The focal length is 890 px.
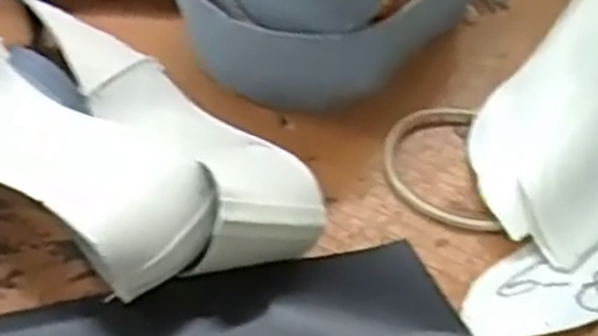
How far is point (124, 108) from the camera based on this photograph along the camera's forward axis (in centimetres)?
47.8

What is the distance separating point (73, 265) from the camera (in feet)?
1.43

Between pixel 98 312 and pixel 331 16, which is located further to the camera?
pixel 331 16

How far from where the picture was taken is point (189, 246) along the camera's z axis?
388 mm

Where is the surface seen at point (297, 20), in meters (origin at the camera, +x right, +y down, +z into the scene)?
(-0.001, -0.075, 0.463)

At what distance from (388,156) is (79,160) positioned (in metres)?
0.17

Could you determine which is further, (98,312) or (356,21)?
(356,21)

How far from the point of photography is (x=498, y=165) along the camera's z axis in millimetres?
470

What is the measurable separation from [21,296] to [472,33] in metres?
0.30

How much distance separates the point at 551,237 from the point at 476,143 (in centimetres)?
6.9

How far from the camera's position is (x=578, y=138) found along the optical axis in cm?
47.1

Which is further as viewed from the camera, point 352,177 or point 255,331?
point 352,177

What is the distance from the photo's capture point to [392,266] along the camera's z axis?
1.447ft

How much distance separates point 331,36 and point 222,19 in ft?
0.19

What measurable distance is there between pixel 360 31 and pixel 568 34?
0.14 m

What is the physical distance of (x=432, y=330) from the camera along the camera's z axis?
1.319ft

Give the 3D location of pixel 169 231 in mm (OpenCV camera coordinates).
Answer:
(-57, 28, 385)

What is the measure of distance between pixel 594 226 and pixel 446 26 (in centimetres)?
14.7

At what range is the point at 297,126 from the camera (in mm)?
504

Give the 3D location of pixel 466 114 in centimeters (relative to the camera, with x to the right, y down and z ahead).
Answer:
(9.3, -2.9, 50.7)

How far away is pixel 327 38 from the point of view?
465mm
